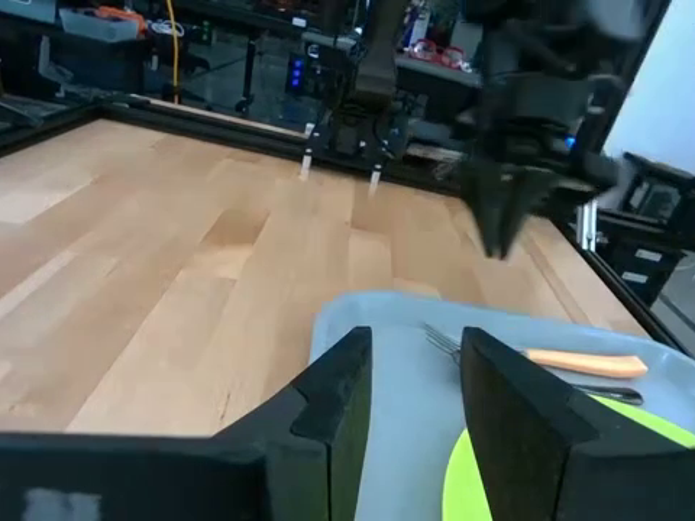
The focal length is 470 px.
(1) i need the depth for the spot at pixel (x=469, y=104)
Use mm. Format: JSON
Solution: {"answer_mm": 1113}
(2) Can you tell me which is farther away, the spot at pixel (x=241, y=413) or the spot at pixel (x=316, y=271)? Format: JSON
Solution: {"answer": "spot at pixel (x=316, y=271)"}
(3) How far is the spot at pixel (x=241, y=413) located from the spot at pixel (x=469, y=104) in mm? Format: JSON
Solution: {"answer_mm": 1015}
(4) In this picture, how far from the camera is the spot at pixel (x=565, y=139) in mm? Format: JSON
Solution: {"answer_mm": 368}
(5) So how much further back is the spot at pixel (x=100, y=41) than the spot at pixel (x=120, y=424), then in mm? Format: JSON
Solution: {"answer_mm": 1609}
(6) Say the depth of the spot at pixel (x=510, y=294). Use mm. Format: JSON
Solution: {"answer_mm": 500}
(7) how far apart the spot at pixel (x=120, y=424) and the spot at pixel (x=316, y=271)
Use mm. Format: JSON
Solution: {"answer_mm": 234}
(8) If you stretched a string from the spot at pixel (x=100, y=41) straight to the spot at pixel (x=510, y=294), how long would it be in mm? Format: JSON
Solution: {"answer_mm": 1993}
